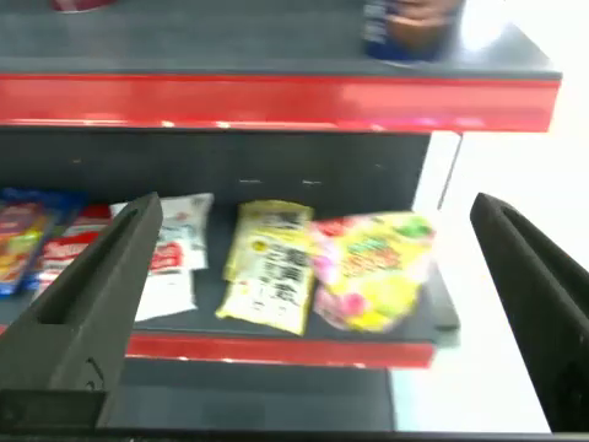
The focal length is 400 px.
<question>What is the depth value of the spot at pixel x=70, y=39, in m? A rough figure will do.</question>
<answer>Around 0.36 m.</answer>
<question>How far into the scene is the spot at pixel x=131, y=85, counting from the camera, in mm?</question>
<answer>Around 300 mm.</answer>
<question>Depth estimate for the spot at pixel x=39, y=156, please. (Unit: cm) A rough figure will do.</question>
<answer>Around 75 cm.</answer>
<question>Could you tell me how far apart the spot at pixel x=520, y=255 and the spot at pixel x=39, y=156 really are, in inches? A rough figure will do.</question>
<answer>Around 34 in.</answer>
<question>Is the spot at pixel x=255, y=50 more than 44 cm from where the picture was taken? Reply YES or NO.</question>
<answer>NO.</answer>
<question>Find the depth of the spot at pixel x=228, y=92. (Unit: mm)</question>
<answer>Around 301 mm.</answer>
